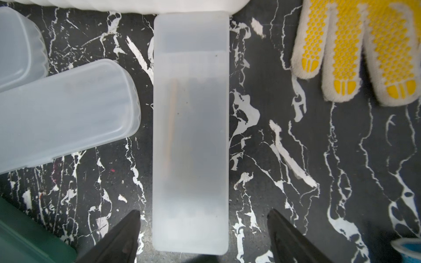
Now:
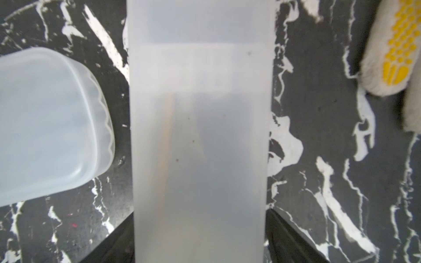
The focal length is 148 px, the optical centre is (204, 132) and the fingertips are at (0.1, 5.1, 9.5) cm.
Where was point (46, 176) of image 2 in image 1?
[100, 134]
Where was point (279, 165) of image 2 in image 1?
[244, 126]
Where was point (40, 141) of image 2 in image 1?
[99, 112]
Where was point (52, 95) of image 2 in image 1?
[109, 85]
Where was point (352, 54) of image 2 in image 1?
[286, 55]
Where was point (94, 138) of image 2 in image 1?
[131, 108]
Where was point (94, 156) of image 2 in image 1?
[131, 119]
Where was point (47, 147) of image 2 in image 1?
[102, 115]
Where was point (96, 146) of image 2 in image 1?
[132, 114]
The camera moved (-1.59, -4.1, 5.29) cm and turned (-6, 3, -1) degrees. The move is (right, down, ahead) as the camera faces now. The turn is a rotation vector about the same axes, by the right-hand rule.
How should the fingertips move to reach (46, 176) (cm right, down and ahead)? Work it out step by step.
Same point in image 1: (100, 134)
Lens distortion: small
Without the rotation = (100, 134) rotated by (6, -3, 1) degrees = (88, 116)
Shift in y = 116 − 176 = -60 px
Pixels from centre = 116 − 132 = -16 px
Depth = (focal length × move down − pixels from centre × move ahead) ÷ shift = (148 × (-4.1) − (-16) × 5.29) ÷ (-60) = (-606.8 − (-84.64)) ÷ (-60) = -522.16 ÷ (-60) = 8.7 cm
Right of the camera ≈ -9.3 cm
Down from the camera ≈ 2.4 cm
From the fingertips = (right, down, depth) − fingertips = (-9.3, 2.4, 8.7) − (0.1, 5.1, 9.5) = (-9.4, -2.7, -0.8) cm
Is that point where the fingertips would close? no
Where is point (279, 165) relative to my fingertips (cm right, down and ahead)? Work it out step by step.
Same point in image 1: (244, 126)
Lens distortion: small
Without the rotation = (244, 126) rotated by (6, -3, 1) degrees = (236, 111)
Shift in y = 111 − 165 = -54 px
Pixels from centre = 111 − 132 = -21 px
Depth = (focal length × move down − pixels from centre × move ahead) ÷ shift = (148 × (-4.1) − (-21) × 5.29) ÷ (-54) = (-606.8 − (-111.09)) ÷ (-54) = -495.71 ÷ (-54) = 9.2 cm
Right of the camera ≈ 4.7 cm
Down from the camera ≈ 1.9 cm
From the fingertips = (right, down, depth) − fingertips = (4.7, 1.9, 9.2) − (0.1, 5.1, 9.5) = (4.6, -3.2, -0.3) cm
Is that point where the fingertips would close? no
